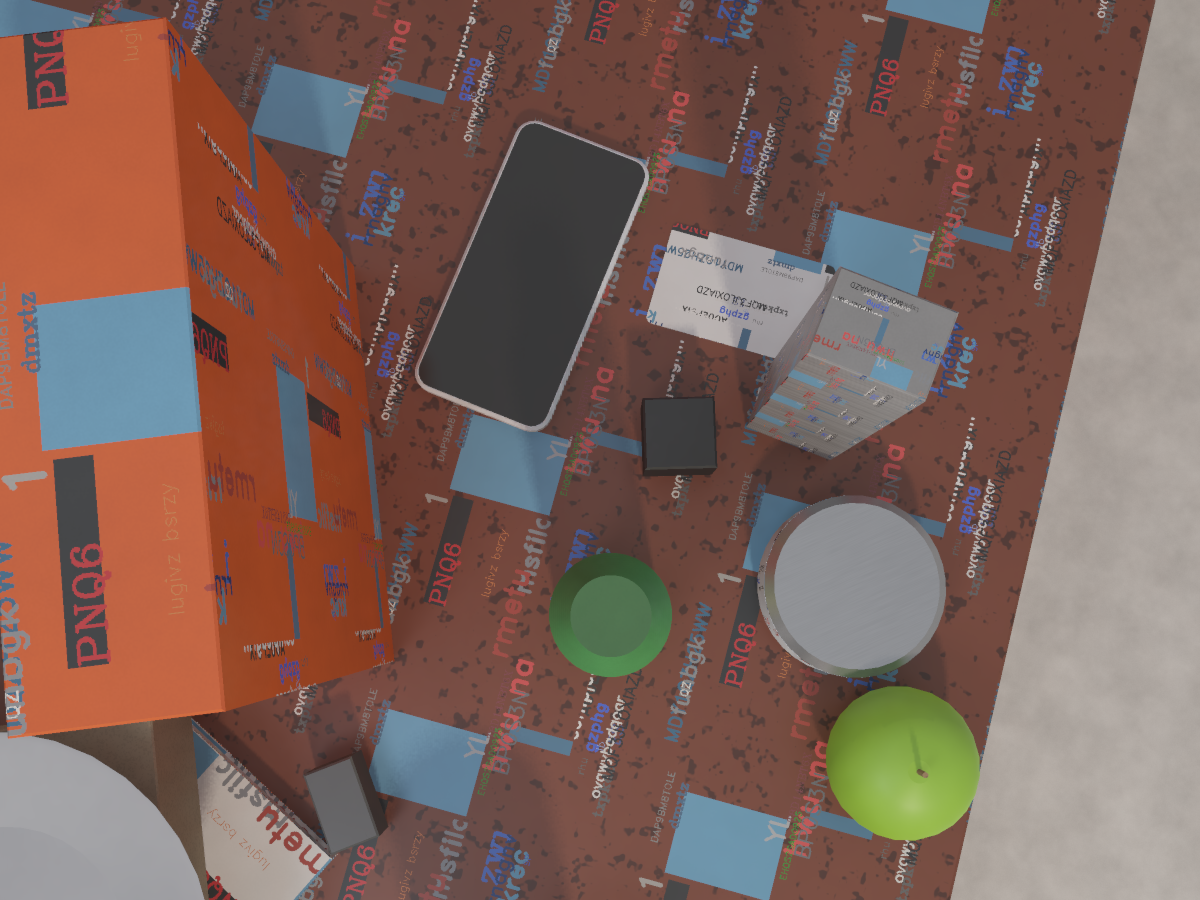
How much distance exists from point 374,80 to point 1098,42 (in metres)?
0.377

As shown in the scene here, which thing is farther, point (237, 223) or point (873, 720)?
point (873, 720)

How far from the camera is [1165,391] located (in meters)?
1.362

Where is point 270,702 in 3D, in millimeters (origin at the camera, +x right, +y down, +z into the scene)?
(-161, 123, 596)

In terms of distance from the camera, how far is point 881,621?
1.853 feet

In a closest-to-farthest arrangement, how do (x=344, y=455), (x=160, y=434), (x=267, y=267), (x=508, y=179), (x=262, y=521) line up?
1. (x=160, y=434)
2. (x=262, y=521)
3. (x=267, y=267)
4. (x=344, y=455)
5. (x=508, y=179)

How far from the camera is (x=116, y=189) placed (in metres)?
0.349

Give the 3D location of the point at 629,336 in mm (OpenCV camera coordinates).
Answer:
(15, -57, 617)

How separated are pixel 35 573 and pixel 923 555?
385 mm

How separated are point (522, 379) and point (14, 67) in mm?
295

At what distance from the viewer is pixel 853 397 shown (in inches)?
18.23

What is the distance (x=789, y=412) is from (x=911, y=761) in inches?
6.32

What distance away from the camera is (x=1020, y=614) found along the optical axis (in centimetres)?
133.3

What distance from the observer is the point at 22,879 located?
520 mm

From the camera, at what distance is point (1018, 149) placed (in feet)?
2.062

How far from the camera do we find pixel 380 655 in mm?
563

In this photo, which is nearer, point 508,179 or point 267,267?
point 267,267
